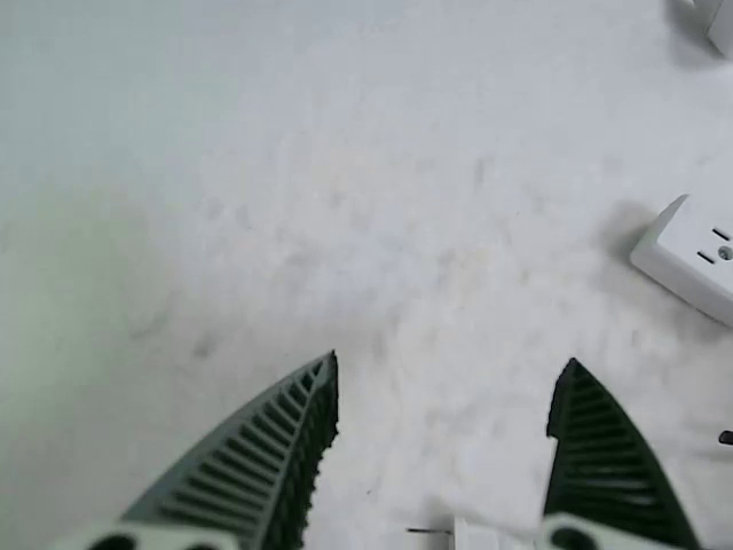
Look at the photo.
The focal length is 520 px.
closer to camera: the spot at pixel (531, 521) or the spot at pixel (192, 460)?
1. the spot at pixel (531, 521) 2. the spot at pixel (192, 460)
2
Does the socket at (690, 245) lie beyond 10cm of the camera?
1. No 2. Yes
2
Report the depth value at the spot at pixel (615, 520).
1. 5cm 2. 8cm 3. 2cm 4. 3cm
2
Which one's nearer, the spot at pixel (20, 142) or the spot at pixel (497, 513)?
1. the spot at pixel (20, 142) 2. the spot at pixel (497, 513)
2
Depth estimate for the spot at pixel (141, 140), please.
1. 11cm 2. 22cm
2
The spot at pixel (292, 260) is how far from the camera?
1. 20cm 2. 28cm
1
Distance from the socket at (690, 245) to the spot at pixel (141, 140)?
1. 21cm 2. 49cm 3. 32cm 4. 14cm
1
